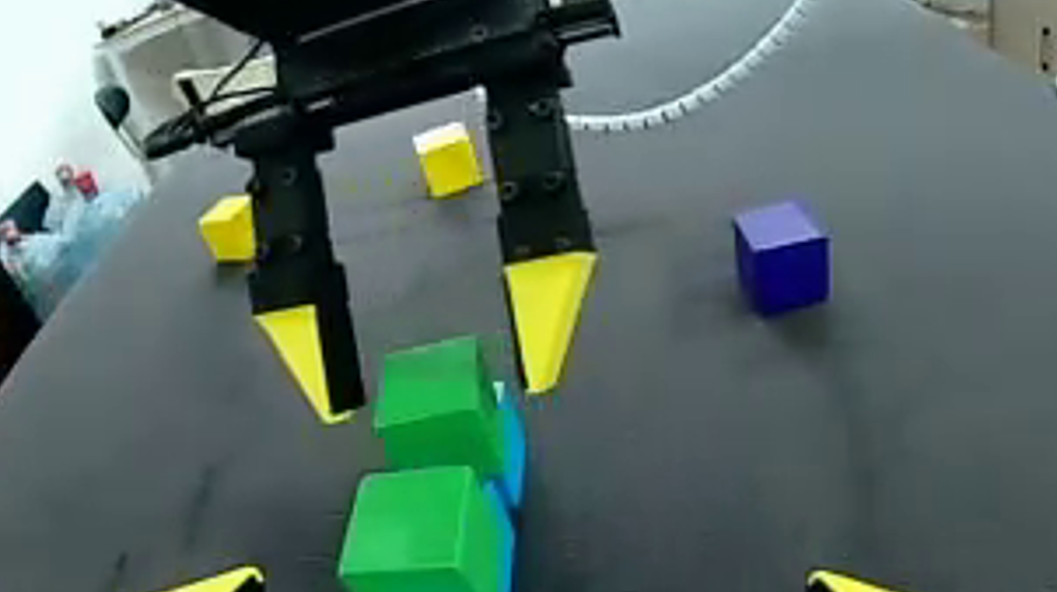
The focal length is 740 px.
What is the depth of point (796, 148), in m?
0.379
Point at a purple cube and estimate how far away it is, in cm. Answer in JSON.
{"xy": [782, 243], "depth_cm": 26.3}
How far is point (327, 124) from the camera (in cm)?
21.1
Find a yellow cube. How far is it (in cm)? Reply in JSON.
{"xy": [446, 148], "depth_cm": 41.3}
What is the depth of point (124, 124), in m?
2.241
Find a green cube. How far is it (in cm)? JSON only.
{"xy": [421, 551], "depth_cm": 16.0}
